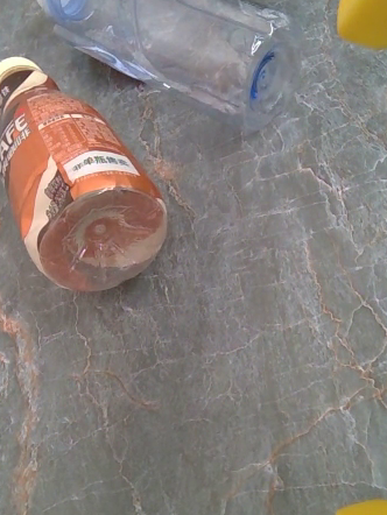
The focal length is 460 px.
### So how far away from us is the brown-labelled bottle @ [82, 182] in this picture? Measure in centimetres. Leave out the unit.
17.0

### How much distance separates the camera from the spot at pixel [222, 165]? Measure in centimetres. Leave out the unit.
24.2

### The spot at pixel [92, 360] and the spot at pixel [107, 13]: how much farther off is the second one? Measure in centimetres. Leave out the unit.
4.8

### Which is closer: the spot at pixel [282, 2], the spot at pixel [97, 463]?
spot at pixel [97, 463]

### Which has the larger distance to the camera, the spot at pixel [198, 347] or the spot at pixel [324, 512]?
spot at pixel [198, 347]

